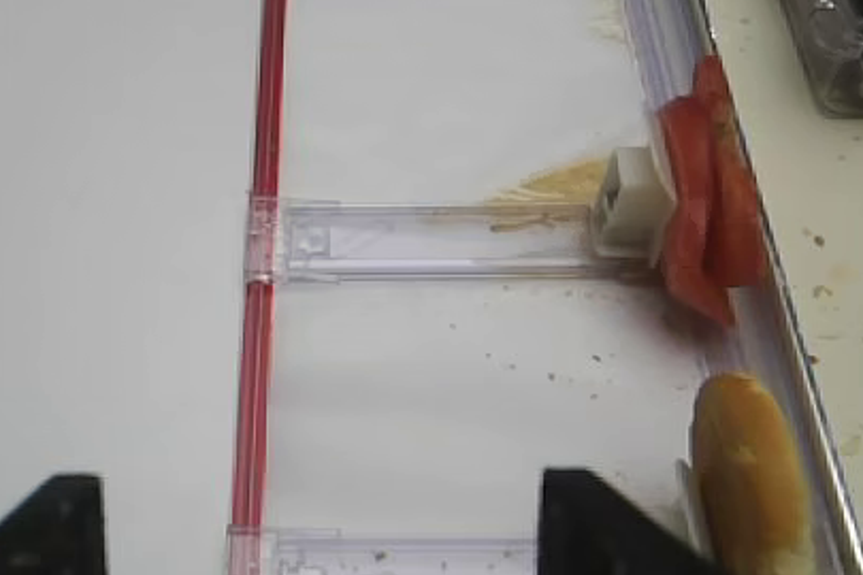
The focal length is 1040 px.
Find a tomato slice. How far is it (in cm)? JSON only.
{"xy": [685, 120], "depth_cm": 37.2}
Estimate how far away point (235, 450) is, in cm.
36.2
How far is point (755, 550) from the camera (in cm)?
25.2
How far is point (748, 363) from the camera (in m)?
0.371
